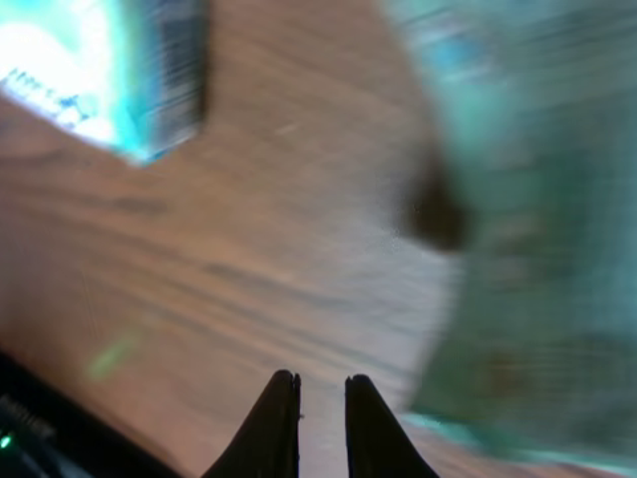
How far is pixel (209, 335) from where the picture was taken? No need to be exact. Depth: 18 centimetres.
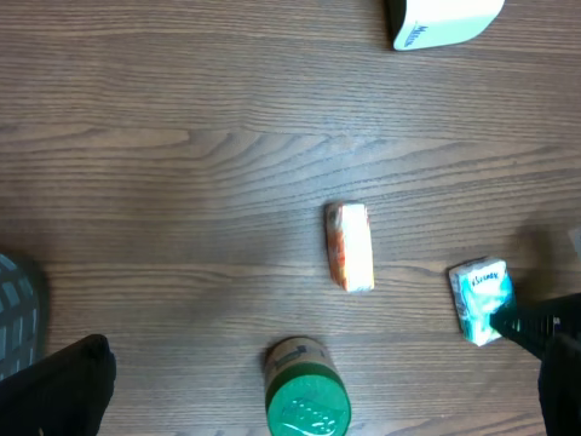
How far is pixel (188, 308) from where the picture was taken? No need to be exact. Depth: 37 centimetres.
